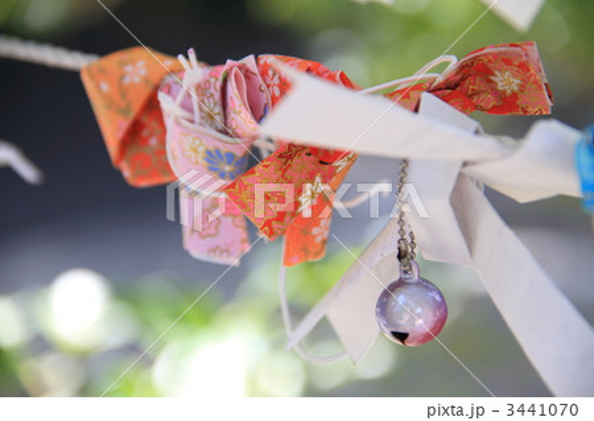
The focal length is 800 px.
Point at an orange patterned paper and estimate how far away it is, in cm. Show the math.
Location: (131, 112)
Edges: (120, 52), (145, 186)
Span in the image = sqrt((145 - 120)^2 + (186 - 52)^2) = 136 px
True span: about 2.9 cm
Depth = focal length * true span / span in the image = 800 * 2.9 / 136 = 17.1 cm
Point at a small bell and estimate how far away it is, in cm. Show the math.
Location: (411, 309)
Edges: (411, 260), (411, 345)
Span in the image = 345 - 260 = 85 px
True span: about 1.5 cm
Depth = focal length * true span / span in the image = 800 * 1.5 / 85 = 14.1 cm
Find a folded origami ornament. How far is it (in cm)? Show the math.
Location: (211, 148)
Edges: (209, 259), (214, 66)
Span in the image = sqrt((214 - 209)^2 + (259 - 66)^2) = 193 px
True span: about 3.8 cm
Depth = focal length * true span / span in the image = 800 * 3.8 / 193 = 15.8 cm
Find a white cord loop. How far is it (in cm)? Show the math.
Location: (291, 329)
Edges: (279, 269), (324, 363)
Span in the image = sqrt((324 - 279)^2 + (363 - 269)^2) = 104 px
True span: about 2.1 cm
Depth = focal length * true span / span in the image = 800 * 2.1 / 104 = 16.2 cm
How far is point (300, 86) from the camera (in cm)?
10.6
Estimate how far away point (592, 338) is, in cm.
12.5
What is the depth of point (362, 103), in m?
0.109
